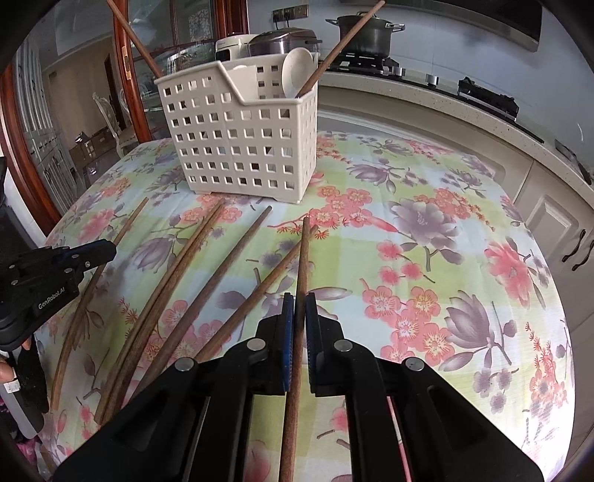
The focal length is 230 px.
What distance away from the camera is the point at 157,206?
24.8 cm

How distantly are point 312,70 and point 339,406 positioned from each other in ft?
0.910

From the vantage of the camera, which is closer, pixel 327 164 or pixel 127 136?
pixel 327 164

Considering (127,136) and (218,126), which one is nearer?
(218,126)

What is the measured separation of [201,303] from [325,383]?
122mm

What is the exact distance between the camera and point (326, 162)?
296 mm

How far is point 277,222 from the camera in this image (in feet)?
0.711

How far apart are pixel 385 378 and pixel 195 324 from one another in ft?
0.437

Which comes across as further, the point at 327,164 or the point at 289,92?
the point at 327,164

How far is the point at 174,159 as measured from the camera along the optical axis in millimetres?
344

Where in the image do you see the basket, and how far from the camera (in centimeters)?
[241, 148], 19.6 centimeters

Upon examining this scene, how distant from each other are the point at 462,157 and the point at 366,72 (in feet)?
1.421

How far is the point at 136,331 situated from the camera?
13.6 cm

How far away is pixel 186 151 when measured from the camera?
0.699 ft

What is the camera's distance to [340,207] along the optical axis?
0.230 metres

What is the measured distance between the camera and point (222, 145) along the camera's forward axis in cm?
19.8

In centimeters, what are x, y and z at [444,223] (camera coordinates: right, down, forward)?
(15.8, -2.4, 21.1)

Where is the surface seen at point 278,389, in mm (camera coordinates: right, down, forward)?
(-6, 47, 64)
